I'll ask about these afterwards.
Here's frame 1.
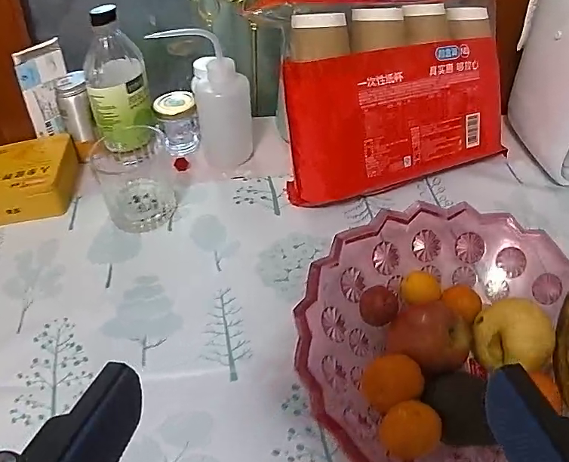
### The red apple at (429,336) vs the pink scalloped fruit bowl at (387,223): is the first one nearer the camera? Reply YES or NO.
YES

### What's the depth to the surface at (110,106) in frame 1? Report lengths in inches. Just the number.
19.4

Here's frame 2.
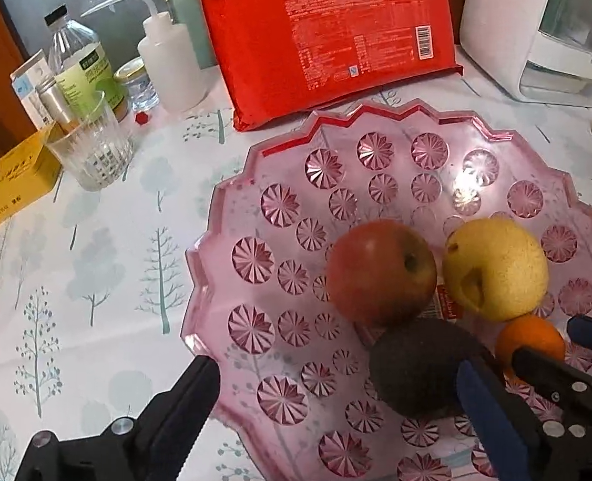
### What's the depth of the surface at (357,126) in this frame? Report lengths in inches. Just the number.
8.9

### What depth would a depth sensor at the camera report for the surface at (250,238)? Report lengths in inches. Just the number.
7.8

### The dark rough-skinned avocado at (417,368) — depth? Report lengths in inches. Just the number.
5.4

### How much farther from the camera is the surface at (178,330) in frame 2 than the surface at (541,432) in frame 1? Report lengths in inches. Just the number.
5.8

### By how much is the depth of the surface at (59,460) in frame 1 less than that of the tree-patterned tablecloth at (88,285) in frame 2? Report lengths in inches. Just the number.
7.2

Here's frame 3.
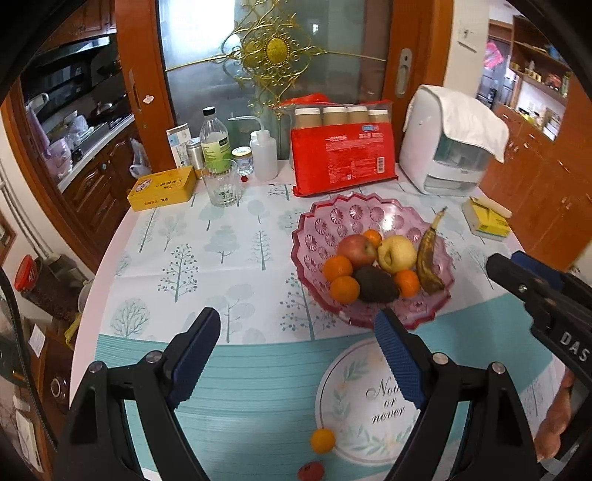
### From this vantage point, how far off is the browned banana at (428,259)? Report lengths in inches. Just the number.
13.0

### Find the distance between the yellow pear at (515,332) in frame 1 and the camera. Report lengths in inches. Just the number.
12.6

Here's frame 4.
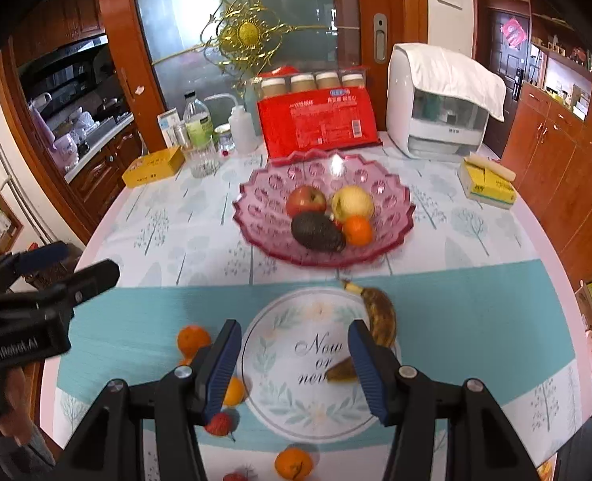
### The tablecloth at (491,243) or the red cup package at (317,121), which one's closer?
tablecloth

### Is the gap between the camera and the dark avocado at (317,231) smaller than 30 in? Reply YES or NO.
YES

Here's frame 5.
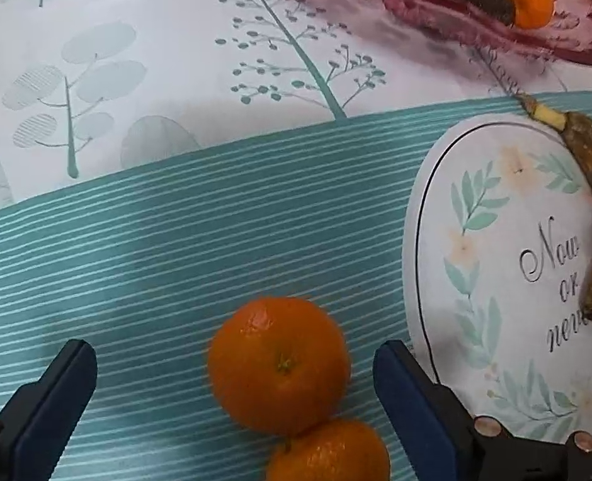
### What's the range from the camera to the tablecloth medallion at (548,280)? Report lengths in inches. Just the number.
6.8

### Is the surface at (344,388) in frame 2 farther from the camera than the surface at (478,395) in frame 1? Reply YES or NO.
NO

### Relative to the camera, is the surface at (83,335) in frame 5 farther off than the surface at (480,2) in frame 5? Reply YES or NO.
NO

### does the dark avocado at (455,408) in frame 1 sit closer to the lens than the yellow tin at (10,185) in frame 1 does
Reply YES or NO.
YES

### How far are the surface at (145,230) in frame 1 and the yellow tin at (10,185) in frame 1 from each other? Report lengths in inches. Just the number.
7.1

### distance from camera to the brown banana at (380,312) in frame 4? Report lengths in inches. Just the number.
10.7

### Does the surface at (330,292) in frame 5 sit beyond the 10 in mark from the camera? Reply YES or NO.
NO

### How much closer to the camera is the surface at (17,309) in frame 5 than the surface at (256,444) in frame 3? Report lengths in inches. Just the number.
3.6

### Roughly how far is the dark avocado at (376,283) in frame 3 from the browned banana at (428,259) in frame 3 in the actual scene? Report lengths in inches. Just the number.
4.3

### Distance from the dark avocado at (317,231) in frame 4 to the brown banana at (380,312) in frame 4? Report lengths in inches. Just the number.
5.4

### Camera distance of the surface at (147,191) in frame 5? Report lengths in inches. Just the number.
6.1

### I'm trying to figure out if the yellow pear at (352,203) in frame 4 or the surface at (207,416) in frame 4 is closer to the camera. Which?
surface at (207,416) in frame 4

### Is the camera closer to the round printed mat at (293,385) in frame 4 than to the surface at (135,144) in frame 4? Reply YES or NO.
YES

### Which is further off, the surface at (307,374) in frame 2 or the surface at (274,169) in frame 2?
surface at (274,169) in frame 2

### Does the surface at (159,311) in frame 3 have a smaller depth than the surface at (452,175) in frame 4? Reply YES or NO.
YES

